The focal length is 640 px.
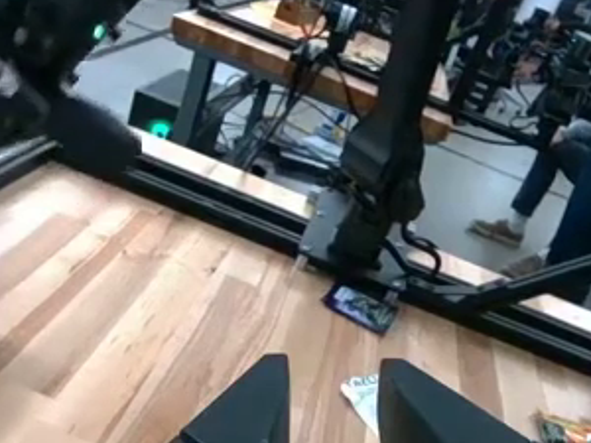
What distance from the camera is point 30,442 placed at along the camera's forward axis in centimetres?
38.7

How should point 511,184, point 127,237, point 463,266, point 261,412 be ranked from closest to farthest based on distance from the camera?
point 261,412 → point 127,237 → point 463,266 → point 511,184

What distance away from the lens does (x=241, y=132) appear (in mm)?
2601

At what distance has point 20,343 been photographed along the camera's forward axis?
0.460m

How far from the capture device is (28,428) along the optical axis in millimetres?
396

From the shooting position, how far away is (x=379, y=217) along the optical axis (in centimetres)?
69.7

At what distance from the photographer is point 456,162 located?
4025 millimetres

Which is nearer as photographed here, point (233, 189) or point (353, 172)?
point (353, 172)

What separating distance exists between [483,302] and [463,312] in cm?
2.4

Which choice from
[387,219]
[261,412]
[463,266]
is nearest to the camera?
[261,412]

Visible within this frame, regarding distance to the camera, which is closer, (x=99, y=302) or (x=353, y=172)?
(x=99, y=302)

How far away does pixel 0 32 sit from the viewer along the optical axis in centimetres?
36.9

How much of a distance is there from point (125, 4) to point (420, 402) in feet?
1.213

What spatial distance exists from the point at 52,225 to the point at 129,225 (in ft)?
0.260

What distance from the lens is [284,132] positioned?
2961mm

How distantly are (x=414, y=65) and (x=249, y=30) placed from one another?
1.222 m

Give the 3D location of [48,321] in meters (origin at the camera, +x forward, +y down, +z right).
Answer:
(0.492, 0.079, -0.194)

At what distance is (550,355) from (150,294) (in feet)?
1.485

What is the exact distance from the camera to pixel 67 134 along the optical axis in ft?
1.245

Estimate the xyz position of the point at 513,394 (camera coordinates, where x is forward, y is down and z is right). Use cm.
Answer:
(62.7, 17.4, 21.8)

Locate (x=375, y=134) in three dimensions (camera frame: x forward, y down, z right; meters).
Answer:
(0.660, -0.087, 0.081)

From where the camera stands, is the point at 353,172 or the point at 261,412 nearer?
the point at 261,412

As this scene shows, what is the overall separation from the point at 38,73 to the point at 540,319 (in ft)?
1.988
